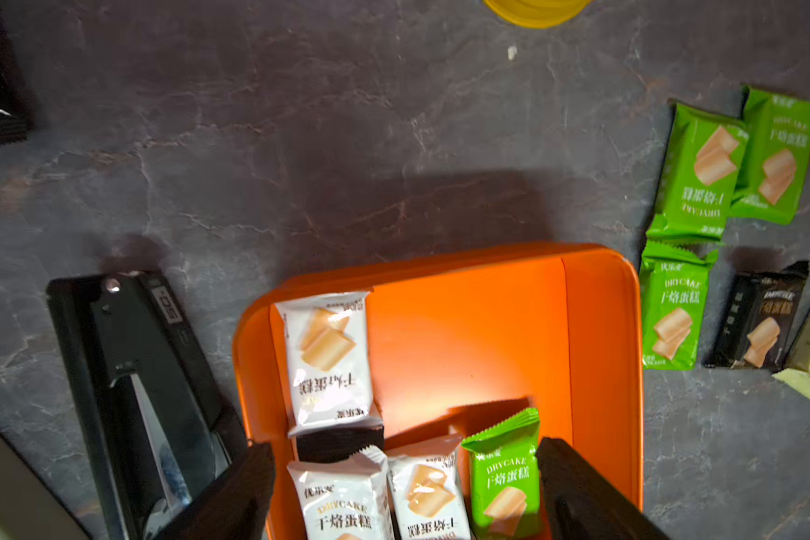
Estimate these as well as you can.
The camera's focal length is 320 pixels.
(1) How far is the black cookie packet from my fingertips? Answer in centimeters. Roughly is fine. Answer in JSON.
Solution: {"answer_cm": 11}
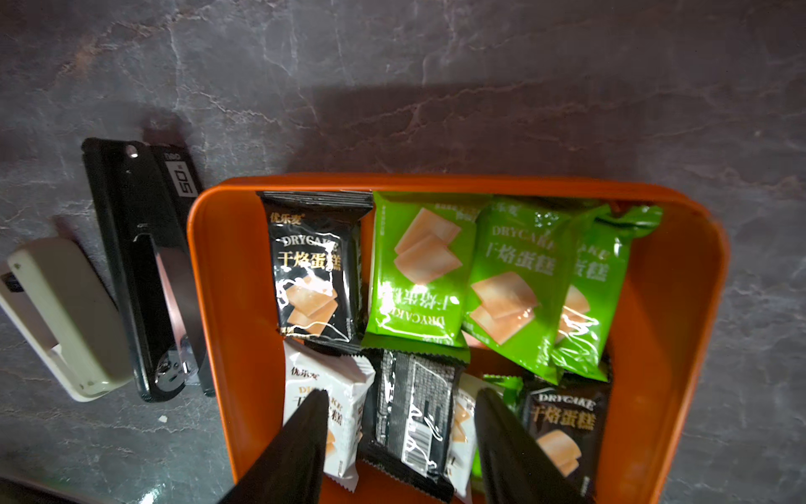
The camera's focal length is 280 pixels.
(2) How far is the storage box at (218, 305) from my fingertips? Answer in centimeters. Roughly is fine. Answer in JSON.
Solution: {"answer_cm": 9}
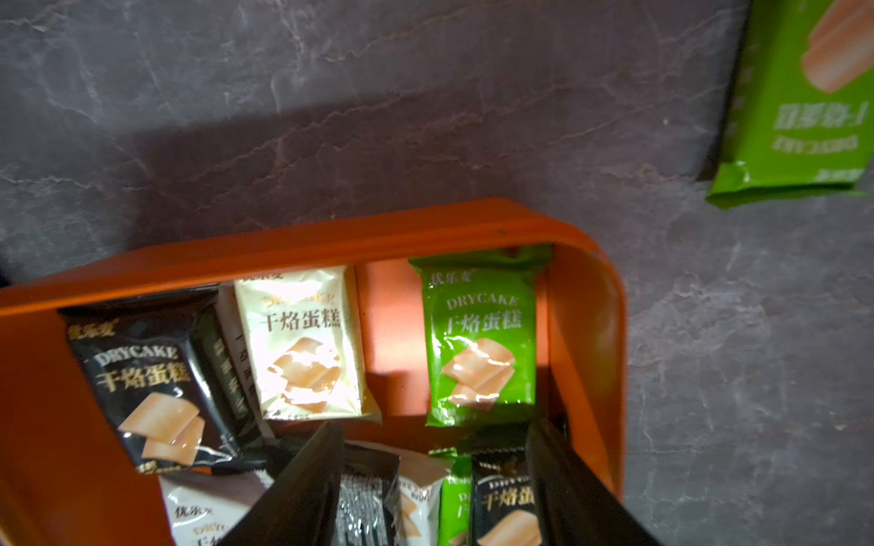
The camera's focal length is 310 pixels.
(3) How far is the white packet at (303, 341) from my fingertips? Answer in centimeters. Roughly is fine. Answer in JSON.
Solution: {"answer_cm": 6}
